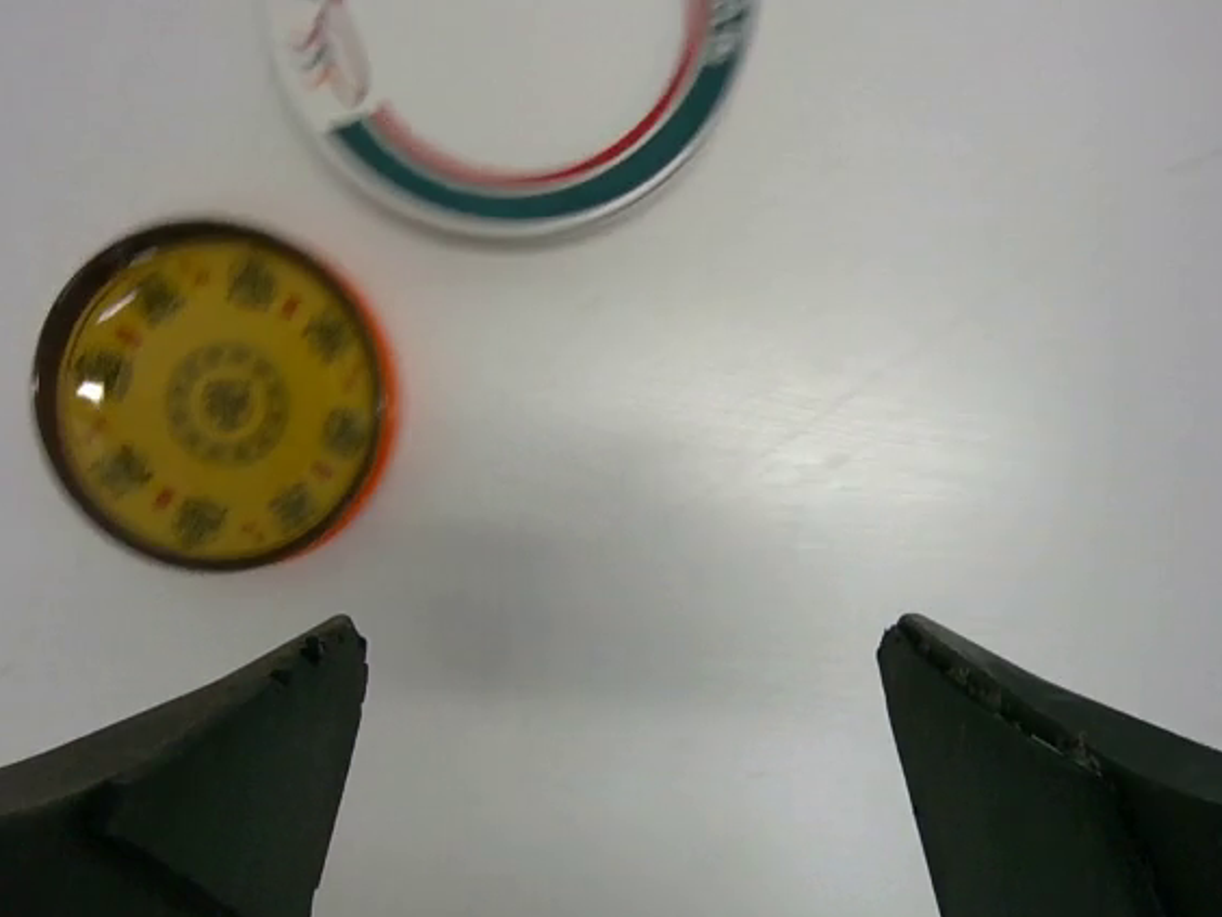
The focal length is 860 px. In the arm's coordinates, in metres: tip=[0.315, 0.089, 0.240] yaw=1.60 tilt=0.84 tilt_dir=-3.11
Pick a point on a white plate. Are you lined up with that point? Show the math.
White plate: pixel (512, 83)
Where the gripper would land if it went straight down: (623, 547)
Offset right in the picture ≈ -0.050 m
Offset up in the picture ≈ 0.212 m
Picture right, in the arm's axes = (cos(yaw), sin(yaw)) = (cos(1.60), sin(1.60)) = (-0.029, 1.000)
Picture up, in the arm's axes = (-sin(yaw), cos(yaw)) = (-1.000, -0.029)
Move = offset right × picture right + offset up × picture up = -0.050 × (-0.029, 1.000) + 0.212 × (-1.000, -0.029) = (-0.211, -0.056) m
Target = tip + move = (0.315, 0.089) + (-0.211, -0.056) = (0.104, 0.033) m
Length of the move = √((-0.211)² + (-0.056)²) = 0.218 m
Lined up (within 0.02 m)? 0.218 ≥ 0.02, so no
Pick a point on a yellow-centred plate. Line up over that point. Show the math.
Yellow-centred plate: pixel (211, 393)
Where the gripper would land if it went straight down: (623, 547)
Offset right in the picture ≈ -0.186 m
Offset up in the picture ≈ 0.071 m
Picture right, in the arm's axes = (cos(yaw), sin(yaw)) = (cos(1.60), sin(1.60)) = (-0.029, 1.000)
Picture up, in the arm's axes = (-sin(yaw), cos(yaw)) = (-1.000, -0.029)
Move = offset right × picture right + offset up × picture up = -0.186 × (-0.029, 1.000) + 0.071 × (-1.000, -0.029) = (-0.066, -0.188) m
Target = tip + move = (0.315, 0.089) + (-0.066, -0.188) = (0.249, -0.099) m
Length of the move = √((-0.066)² + (-0.188)²) = 0.199 m
Already lined up (within 0.02 m)? 0.199 ≥ 0.02, so no
